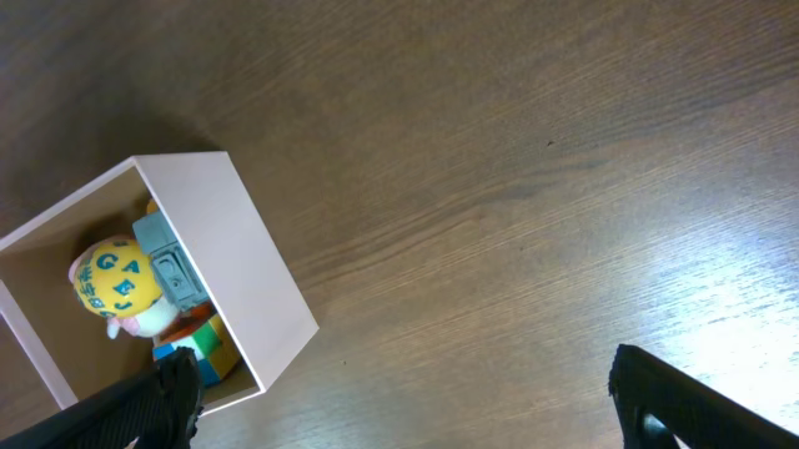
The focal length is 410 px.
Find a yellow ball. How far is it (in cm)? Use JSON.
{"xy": [115, 284], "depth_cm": 31.9}
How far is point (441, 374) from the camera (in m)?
0.369
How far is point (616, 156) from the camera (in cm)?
30.6
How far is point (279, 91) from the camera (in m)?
0.349
